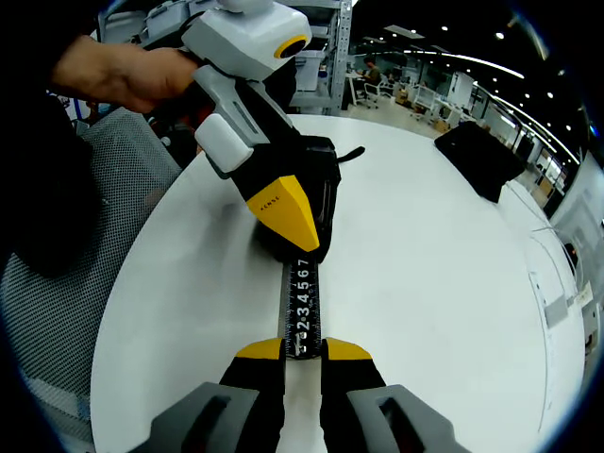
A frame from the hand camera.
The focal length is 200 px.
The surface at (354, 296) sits sixteen centimetres from the camera.
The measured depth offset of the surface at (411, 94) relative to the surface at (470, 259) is two hundred eighty-seven centimetres.
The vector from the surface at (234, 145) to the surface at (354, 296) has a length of fourteen centimetres.
